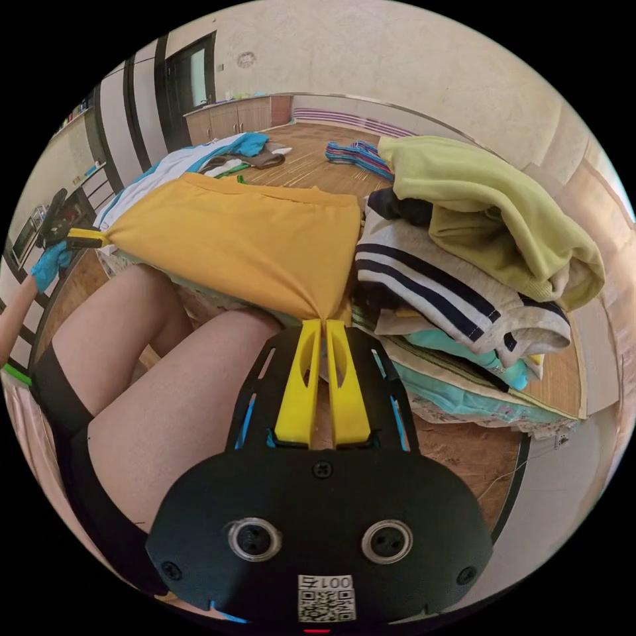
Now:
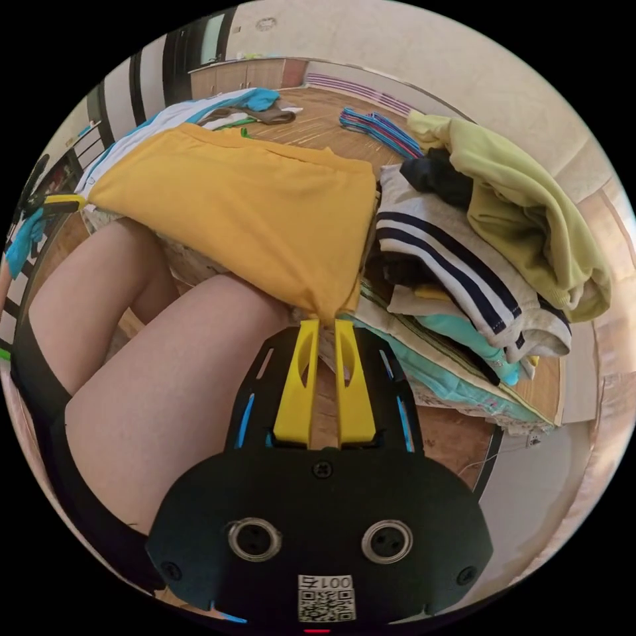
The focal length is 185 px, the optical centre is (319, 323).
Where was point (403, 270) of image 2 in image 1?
[378, 296]
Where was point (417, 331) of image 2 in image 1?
[411, 349]
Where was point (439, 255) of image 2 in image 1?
[405, 277]
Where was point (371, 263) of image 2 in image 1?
[356, 292]
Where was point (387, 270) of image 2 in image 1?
[368, 297]
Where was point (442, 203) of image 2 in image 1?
[409, 226]
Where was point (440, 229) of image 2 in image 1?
[405, 252]
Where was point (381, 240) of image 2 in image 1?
[358, 271]
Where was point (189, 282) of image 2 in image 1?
[202, 319]
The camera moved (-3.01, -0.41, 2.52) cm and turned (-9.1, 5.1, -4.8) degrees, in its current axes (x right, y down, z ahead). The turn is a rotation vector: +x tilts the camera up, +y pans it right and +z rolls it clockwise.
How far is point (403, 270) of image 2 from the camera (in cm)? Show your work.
Match in image 1: (378, 296)
Lens distortion: too large to triangulate
Depth ≈ 15.9 cm
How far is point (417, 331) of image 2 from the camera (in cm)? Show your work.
Match in image 1: (411, 349)
Lens distortion: too large to triangulate
Depth ≈ 25.0 cm
